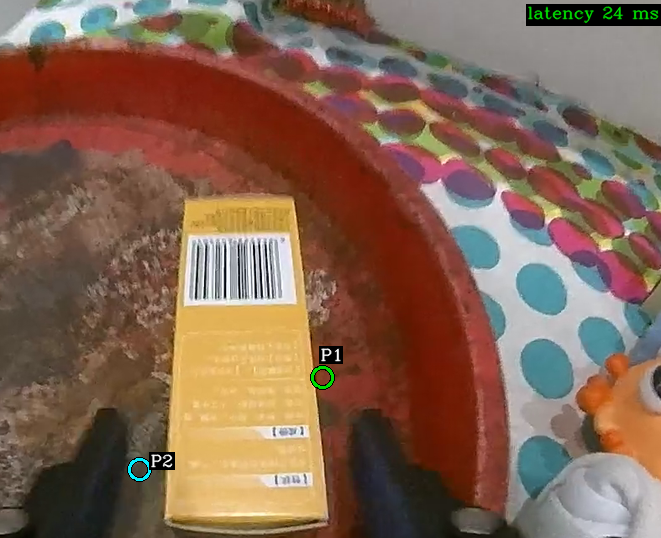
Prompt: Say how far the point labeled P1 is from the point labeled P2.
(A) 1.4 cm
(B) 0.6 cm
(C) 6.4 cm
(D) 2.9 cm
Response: C

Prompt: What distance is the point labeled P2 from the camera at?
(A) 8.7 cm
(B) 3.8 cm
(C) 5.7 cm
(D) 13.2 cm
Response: D

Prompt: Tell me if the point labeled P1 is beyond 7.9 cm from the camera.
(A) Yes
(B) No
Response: A

